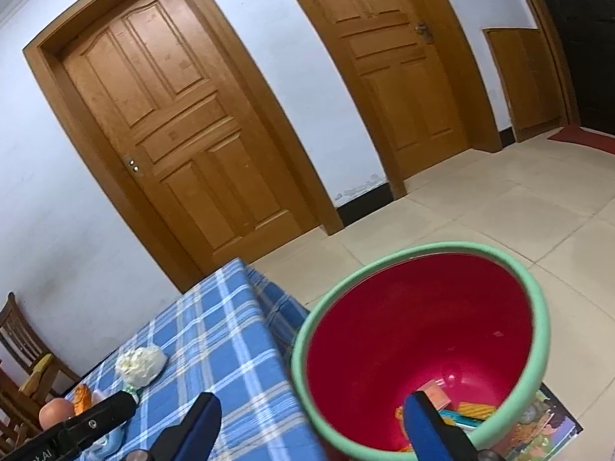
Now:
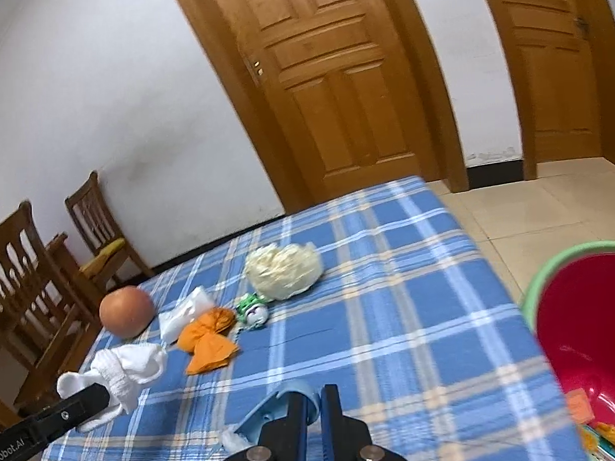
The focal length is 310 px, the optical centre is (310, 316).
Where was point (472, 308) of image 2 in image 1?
[243, 361]
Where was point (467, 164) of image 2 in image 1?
[336, 204]
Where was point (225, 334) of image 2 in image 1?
hidden
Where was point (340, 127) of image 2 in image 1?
[215, 205]
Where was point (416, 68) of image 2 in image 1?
[270, 130]
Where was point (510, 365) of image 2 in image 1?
[261, 393]
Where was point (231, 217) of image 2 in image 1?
[139, 314]
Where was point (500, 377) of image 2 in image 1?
[253, 403]
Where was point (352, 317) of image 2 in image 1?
[180, 387]
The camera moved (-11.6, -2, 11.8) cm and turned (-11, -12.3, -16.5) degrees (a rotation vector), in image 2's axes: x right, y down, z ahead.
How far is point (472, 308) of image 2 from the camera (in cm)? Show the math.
Same point in image 1: (243, 361)
Lens distortion: too large to triangulate
Estimated depth ≈ 19.6 cm
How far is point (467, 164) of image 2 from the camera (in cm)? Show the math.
Same point in image 1: (336, 204)
Lens distortion: too large to triangulate
Estimated depth ≈ 128.2 cm
